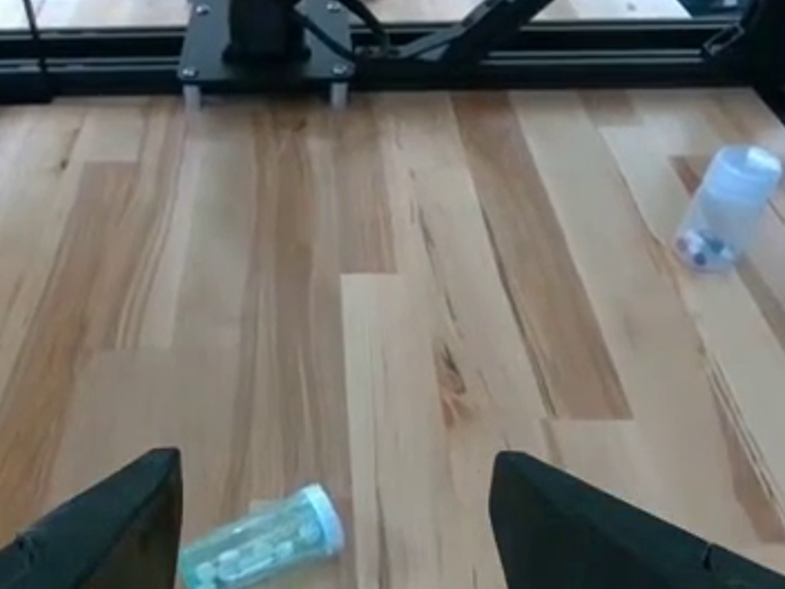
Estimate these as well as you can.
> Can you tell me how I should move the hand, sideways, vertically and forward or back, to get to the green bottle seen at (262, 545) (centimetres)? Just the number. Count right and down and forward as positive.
-2.0, +10.4, +13.8
